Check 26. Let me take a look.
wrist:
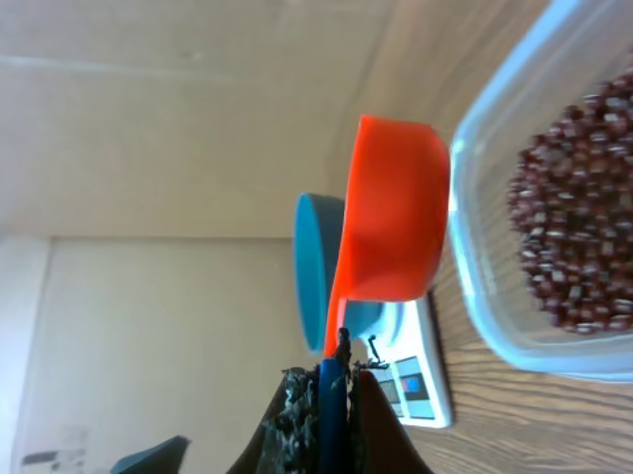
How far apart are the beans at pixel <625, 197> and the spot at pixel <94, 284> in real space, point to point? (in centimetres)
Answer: 126.1 centimeters
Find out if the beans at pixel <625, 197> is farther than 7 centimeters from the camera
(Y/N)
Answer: Y
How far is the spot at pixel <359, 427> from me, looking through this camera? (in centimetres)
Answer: 6.6 centimeters
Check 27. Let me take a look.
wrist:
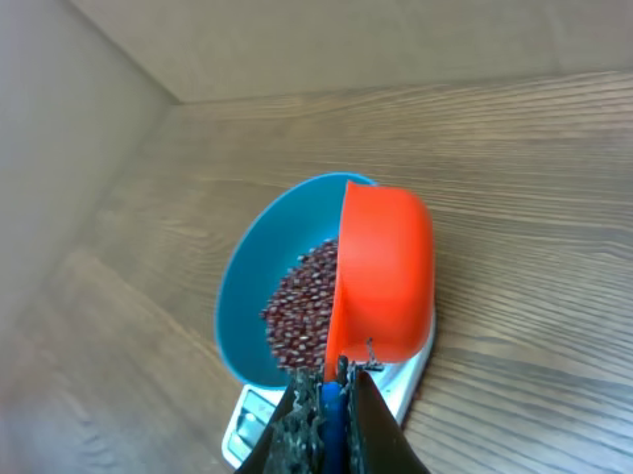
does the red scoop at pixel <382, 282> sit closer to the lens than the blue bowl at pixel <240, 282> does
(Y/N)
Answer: Y
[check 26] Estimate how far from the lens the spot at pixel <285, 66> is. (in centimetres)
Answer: 56.5 centimeters
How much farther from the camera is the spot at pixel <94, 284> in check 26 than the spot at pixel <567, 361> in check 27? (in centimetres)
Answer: 92.2 centimeters
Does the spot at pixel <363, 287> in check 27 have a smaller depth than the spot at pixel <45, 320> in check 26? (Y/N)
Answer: Y
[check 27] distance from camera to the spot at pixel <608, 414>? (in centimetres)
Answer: 23.9 centimeters
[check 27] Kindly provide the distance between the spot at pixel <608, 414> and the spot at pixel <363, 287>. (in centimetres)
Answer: 21.6 centimeters
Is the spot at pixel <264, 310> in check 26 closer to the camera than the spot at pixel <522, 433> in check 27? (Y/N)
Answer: N
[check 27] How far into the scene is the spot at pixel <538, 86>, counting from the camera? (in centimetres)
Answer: 38.9 centimeters
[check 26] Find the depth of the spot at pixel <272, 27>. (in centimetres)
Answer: 50.4 centimeters
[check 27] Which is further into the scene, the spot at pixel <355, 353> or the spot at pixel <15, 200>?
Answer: the spot at pixel <15, 200>
